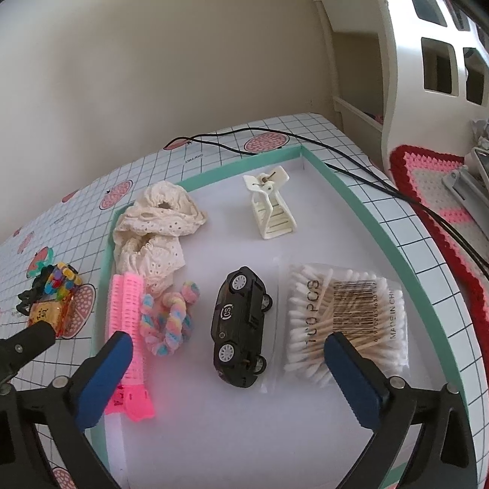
Query: Would a 1cm slot accommodate the toy car at (244, 301) widthwise? Answer yes or no.
Result: no
Query: Distance of the toy car at (244, 301) relative to the white cloth at (146, 235)?
Result: 11.2cm
